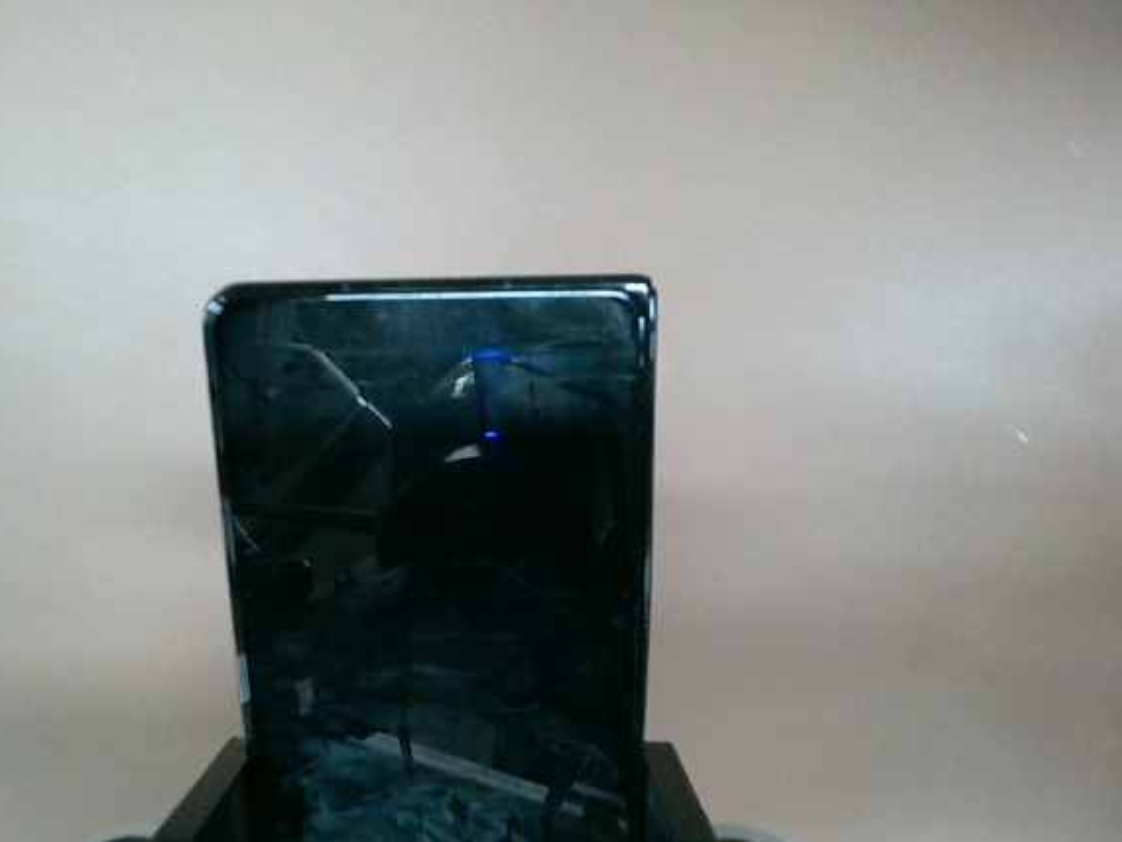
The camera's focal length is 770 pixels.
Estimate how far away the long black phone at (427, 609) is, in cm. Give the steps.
Physical size ≈ 6.9 cm
Opposite edges: (233, 609), (648, 609)
Apparent size = 648 - 233 = 415 px
Distance from the camera = focal length * physical size / apparent size = 770 * 6.9 / 415 = 12.8 cm
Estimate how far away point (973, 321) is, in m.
0.352
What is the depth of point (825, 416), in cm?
34.7
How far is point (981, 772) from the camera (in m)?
0.396
